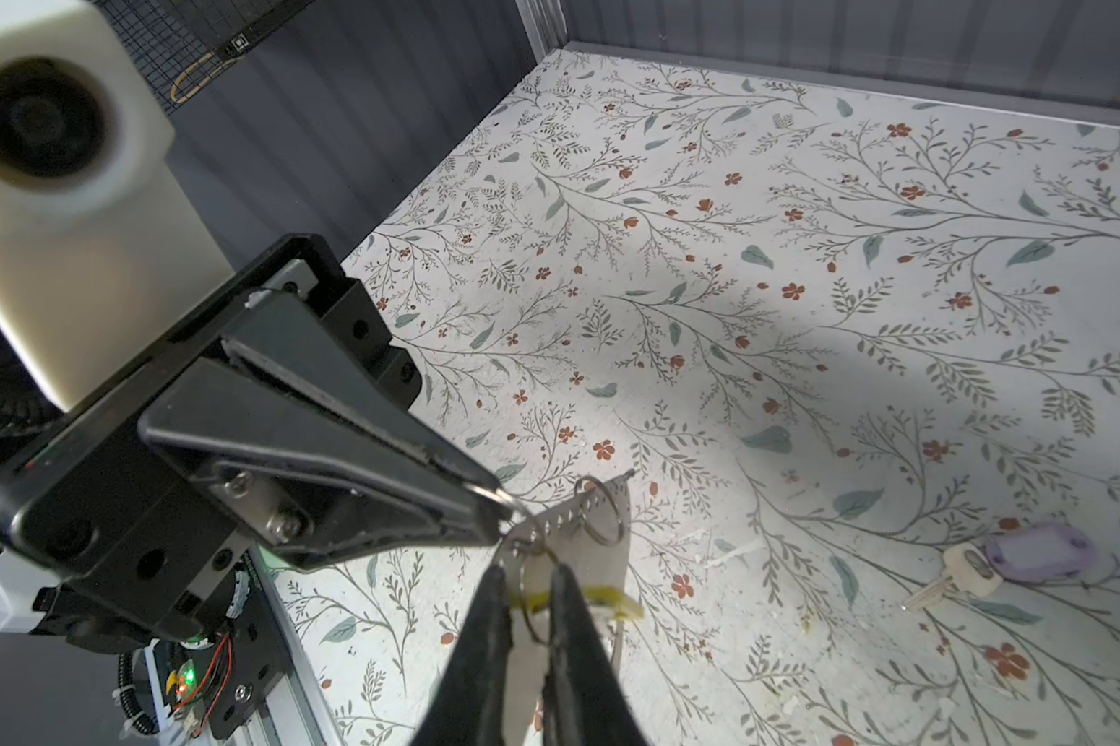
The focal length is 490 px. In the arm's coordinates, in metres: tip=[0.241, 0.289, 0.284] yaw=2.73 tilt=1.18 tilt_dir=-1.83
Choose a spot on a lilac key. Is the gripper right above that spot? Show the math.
Lilac key: at (1041, 553)
Going straight down, the gripper lands at: (534, 596)
Offset right in the picture ~ 0.201 m
Offset up in the picture ~ 0.058 m
Picture right, in the arm's axes = (cos(yaw), sin(yaw)) = (cos(2.73), sin(2.73)) = (-0.916, 0.400)
Picture up, in the arm's axes = (-sin(yaw), cos(yaw)) = (-0.400, -0.916)
Move = offset right * picture right + offset up * picture up = 0.201 * (-0.916, 0.400) + 0.058 * (-0.400, -0.916) = (-0.207, 0.027) m
Goal = tip + move = (0.241, 0.289) + (-0.207, 0.027) = (0.034, 0.316) m
Distance to move = sqrt((-0.207)**2 + 0.027**2) = 0.209 m
Lined up (within 0.02 m)? 0.209 >= 0.02, so no
